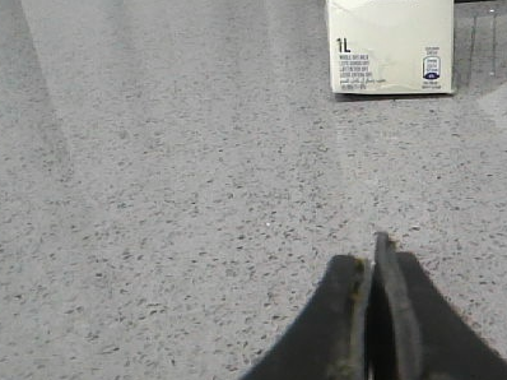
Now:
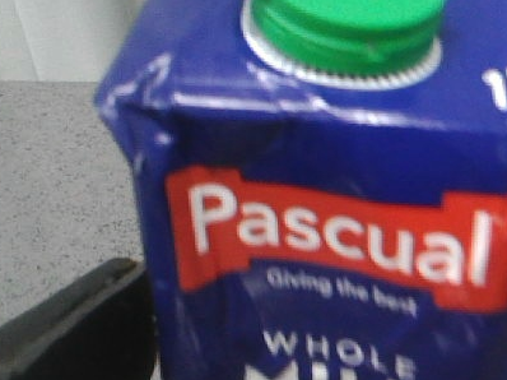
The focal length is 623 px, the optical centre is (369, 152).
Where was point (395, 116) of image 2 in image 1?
out of view
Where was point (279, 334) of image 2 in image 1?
out of view
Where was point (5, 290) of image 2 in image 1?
[182, 38]
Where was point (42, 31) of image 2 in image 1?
out of view
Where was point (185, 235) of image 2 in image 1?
out of view
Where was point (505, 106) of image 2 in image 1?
out of view
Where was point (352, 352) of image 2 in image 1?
out of view
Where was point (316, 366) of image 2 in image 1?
out of view
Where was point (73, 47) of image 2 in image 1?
out of view
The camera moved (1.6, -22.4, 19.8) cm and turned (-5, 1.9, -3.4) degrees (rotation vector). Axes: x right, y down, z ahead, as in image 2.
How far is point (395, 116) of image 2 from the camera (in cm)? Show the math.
In image 1: out of view, so can't triangulate
Estimated depth: about 9.0 cm
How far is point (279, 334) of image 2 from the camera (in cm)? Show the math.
In image 1: out of view, so can't triangulate
Estimated depth: about 11.0 cm
